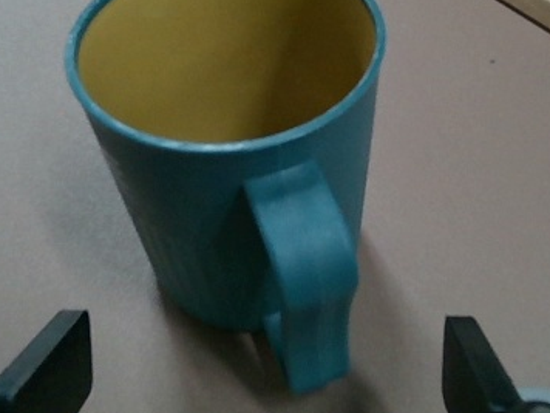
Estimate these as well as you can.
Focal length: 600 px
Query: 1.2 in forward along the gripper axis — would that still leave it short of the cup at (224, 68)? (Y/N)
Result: Y
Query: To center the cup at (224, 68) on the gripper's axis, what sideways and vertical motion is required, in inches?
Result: 0.7 in to the left / 3.0 in up
